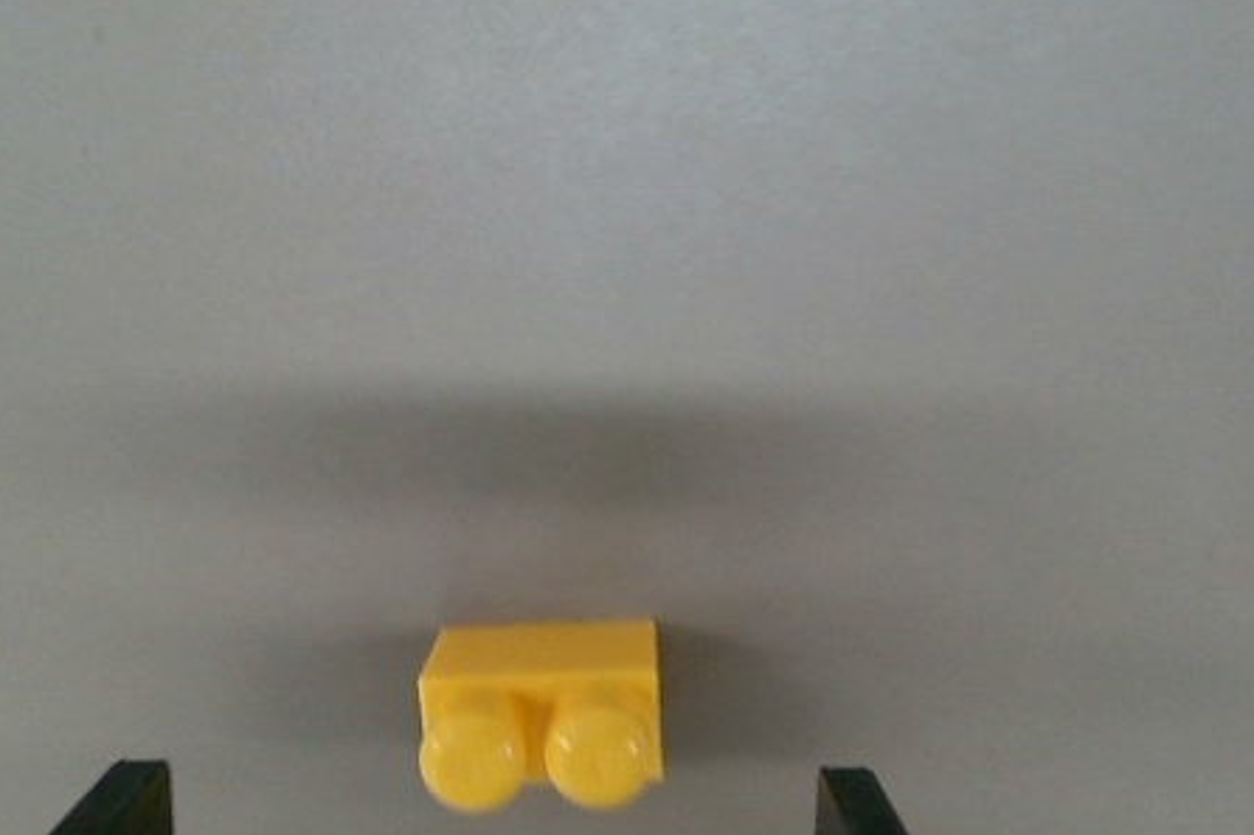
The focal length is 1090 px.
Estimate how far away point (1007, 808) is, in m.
0.321
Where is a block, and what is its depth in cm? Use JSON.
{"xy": [538, 718], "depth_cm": 28.7}
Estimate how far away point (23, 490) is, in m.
0.319
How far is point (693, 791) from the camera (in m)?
0.325
